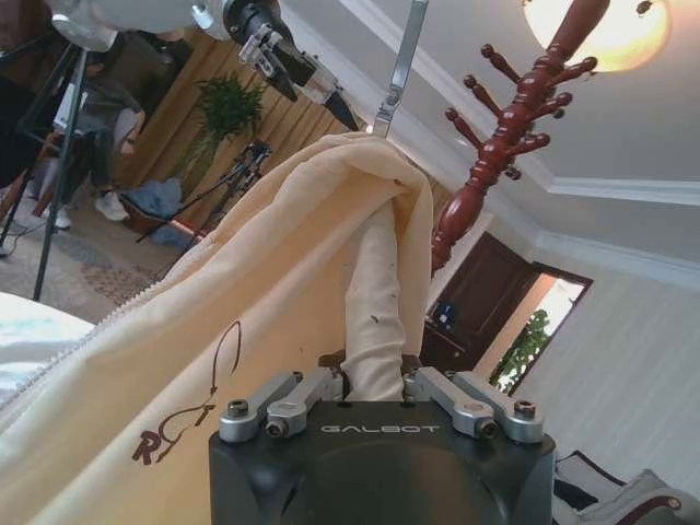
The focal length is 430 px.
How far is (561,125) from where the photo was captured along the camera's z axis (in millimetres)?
3148

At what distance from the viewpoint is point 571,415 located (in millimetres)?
3802

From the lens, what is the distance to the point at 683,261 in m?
3.672

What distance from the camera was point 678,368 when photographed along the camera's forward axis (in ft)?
10.845

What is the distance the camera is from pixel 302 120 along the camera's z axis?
15.422ft

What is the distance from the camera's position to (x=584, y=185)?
3703 millimetres

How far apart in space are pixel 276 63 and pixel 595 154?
350.4cm

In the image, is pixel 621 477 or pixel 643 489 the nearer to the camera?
pixel 643 489

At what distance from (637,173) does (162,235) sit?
395.3 cm

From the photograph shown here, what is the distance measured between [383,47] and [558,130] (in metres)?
1.534

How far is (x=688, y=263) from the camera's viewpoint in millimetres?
3624

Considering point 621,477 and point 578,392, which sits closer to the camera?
point 621,477

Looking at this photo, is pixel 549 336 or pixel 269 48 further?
pixel 549 336

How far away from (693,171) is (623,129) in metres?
0.509

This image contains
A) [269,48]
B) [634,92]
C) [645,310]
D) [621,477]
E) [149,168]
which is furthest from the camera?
[149,168]

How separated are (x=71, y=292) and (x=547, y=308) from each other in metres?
4.543

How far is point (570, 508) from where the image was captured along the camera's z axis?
2698 millimetres

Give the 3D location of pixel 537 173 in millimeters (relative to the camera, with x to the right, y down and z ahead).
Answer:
(1809, -876, 4000)

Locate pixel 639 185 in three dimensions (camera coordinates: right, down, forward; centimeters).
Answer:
(224.1, -61.9, 322.7)

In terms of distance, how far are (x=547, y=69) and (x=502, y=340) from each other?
477.5 cm

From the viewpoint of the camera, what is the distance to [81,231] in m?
2.925

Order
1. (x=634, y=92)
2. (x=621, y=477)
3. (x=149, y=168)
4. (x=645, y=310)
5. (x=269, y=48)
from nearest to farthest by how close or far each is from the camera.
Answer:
(x=269, y=48) → (x=634, y=92) → (x=621, y=477) → (x=645, y=310) → (x=149, y=168)

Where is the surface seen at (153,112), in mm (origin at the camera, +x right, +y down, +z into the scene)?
(-1943, -1569, 4314)
